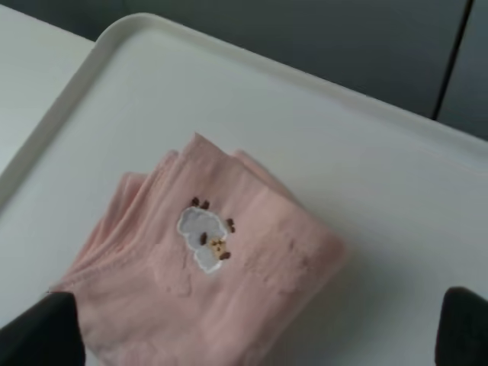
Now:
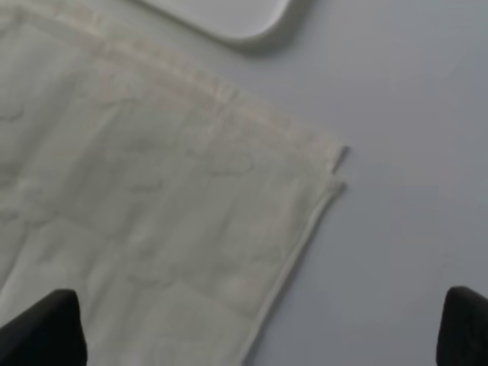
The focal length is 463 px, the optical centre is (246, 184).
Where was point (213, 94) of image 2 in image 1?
out of view
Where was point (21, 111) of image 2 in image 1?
out of view
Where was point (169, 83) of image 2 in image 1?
out of view
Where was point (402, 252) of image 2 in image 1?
out of view
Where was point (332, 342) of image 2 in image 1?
out of view
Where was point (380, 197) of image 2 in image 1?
out of view
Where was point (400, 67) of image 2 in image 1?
out of view
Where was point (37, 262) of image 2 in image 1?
out of view
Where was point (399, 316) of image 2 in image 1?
out of view
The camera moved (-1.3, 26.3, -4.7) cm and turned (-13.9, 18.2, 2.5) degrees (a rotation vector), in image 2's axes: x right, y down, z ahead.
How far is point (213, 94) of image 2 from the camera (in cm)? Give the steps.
Match in image 1: out of view, so can't triangulate
Estimated depth: about 29.5 cm
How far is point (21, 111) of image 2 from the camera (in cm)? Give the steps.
Match in image 1: out of view, so can't triangulate
Estimated depth: about 28.8 cm
